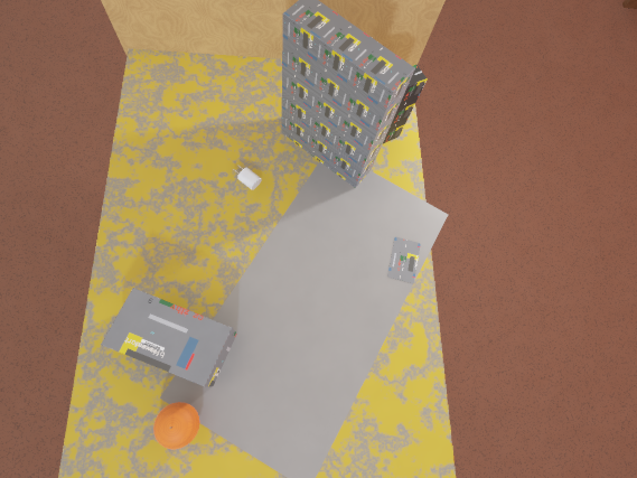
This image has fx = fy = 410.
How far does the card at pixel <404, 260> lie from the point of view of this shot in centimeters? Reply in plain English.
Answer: Maybe 80.2 cm.
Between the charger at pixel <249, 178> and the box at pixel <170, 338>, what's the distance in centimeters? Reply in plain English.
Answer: Estimated: 33.4 cm.
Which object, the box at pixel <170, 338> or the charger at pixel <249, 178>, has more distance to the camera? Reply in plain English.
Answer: That would be the charger.
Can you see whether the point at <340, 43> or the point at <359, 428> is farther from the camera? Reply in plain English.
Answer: The more distant is the point at <359, 428>.
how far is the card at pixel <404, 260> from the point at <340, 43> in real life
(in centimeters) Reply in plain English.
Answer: 41.1 cm
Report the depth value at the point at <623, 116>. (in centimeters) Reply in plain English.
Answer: I'd estimate 220.3 cm.
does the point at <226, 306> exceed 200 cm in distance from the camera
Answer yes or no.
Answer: no
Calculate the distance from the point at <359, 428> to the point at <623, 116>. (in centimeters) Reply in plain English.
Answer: ~241.1 cm
